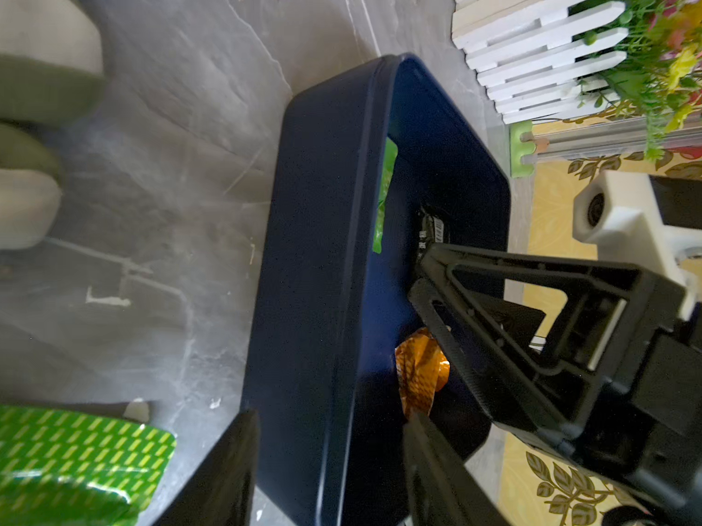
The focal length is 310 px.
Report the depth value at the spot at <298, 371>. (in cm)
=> Around 12.1 cm
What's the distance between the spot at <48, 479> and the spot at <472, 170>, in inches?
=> Around 10.3 in
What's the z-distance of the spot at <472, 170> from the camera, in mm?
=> Around 235 mm
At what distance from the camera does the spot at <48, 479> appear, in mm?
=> Around 86 mm
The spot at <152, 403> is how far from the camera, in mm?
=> Around 110 mm
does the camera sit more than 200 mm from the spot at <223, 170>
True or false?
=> False
